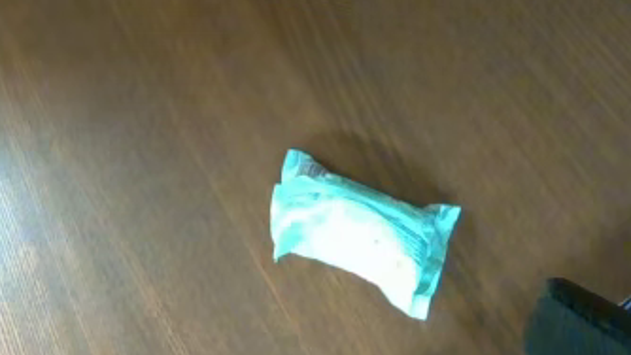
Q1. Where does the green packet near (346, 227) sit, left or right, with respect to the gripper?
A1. right

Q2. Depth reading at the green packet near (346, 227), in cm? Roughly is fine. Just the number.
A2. 39

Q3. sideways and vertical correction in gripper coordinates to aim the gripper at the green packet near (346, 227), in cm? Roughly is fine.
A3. right by 7 and down by 17

